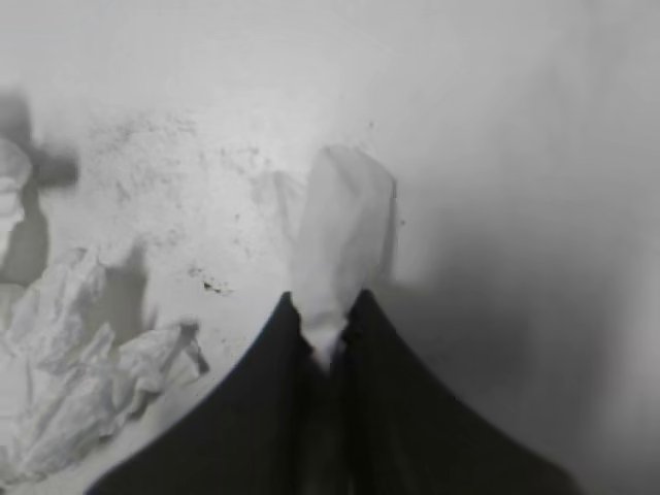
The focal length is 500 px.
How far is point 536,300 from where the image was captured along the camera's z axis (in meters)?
0.123

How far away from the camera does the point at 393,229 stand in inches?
4.83

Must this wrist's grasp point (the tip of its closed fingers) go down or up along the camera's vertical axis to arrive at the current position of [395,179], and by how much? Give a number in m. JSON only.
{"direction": "up", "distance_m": 0.037}

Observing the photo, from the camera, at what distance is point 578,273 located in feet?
0.400

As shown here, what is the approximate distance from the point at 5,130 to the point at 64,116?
15mm

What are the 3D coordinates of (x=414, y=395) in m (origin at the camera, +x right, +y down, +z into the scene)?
(0.012, 0.025, 0.077)

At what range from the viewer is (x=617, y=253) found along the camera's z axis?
121 mm

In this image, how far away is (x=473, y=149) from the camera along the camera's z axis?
0.392 feet

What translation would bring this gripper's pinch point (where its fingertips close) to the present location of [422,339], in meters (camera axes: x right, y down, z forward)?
(0.023, 0.002, 0.004)

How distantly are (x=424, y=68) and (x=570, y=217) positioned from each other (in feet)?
0.161

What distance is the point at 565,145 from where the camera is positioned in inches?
4.66

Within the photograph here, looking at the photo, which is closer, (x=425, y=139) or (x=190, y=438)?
(x=190, y=438)

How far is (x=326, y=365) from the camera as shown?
0.350 ft

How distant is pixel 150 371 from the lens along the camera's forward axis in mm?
124

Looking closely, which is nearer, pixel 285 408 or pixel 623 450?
pixel 285 408

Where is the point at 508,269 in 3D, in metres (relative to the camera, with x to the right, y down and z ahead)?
(0.043, 0.010, 0.122)

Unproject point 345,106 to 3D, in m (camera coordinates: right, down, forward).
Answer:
(0.003, -0.029, 0.120)

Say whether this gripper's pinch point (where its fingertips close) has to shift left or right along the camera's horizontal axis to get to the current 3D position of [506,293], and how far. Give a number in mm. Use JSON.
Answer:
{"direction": "right", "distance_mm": 43}

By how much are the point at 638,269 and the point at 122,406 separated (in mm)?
127

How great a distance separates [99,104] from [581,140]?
11.4cm

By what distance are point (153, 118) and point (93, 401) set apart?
6.7 cm

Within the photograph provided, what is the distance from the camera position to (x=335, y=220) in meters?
0.114

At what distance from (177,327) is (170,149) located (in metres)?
0.044

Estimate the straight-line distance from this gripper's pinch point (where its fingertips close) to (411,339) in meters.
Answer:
0.022
